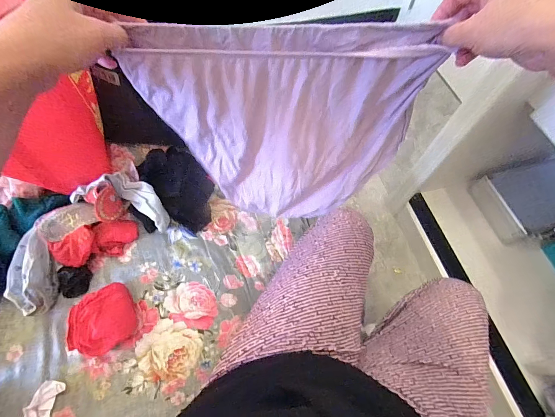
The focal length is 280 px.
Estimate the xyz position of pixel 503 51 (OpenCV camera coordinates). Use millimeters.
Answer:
(190, -132, 232)

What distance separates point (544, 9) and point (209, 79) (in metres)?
0.290

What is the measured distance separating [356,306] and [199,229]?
329 mm

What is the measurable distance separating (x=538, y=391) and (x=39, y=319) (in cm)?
117.2

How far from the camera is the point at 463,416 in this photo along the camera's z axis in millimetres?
383

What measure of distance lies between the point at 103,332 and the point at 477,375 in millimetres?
584

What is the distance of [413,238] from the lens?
3.282ft

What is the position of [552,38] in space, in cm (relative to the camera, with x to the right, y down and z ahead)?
(20.1, -12.4, 20.2)

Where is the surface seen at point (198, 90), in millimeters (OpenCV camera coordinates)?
(-90, -135, 317)

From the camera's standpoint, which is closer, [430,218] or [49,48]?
[49,48]

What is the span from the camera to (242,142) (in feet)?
1.250

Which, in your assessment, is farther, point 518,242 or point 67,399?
point 518,242

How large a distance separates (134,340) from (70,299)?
0.142 metres

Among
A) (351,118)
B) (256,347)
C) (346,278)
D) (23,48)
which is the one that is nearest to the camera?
(23,48)

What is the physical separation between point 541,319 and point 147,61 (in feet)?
3.840

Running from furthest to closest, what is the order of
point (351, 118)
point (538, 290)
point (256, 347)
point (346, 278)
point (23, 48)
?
point (538, 290) > point (346, 278) > point (256, 347) > point (351, 118) > point (23, 48)

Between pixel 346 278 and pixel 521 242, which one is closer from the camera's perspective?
pixel 346 278

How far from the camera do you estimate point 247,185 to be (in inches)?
18.09

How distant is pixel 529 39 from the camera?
0.699 feet

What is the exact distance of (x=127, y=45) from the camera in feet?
0.887

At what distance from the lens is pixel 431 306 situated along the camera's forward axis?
515 millimetres

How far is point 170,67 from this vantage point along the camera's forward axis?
29.3 cm

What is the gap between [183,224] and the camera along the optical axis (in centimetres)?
55.7
